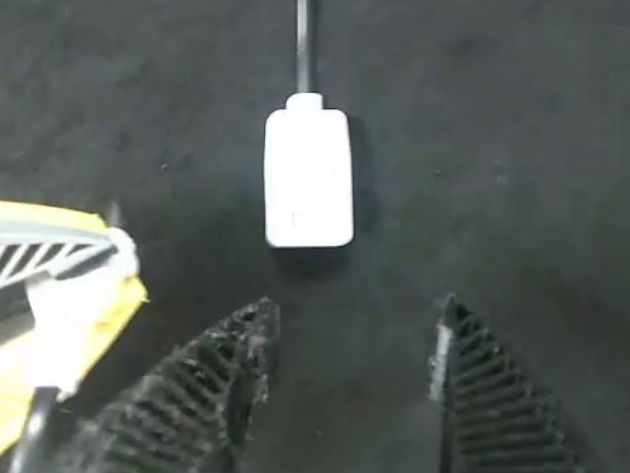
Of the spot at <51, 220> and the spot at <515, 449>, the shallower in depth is the spot at <515, 449>.
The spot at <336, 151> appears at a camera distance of 22.3 centimetres.
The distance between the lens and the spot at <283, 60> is 23.7 centimetres.
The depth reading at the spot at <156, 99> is 23.7 centimetres.
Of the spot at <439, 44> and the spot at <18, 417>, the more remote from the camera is the spot at <439, 44>.
